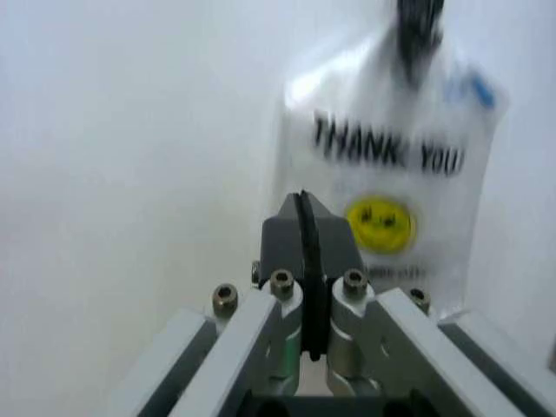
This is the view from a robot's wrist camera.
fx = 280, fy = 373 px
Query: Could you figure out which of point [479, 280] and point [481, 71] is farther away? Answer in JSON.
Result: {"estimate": "point [479, 280]"}
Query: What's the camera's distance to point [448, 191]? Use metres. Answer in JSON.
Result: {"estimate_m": 0.437}
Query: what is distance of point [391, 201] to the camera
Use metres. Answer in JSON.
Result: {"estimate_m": 0.413}
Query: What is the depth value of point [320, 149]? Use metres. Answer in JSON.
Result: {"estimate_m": 0.379}
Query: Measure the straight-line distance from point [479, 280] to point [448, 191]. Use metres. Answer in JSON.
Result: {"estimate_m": 0.195}
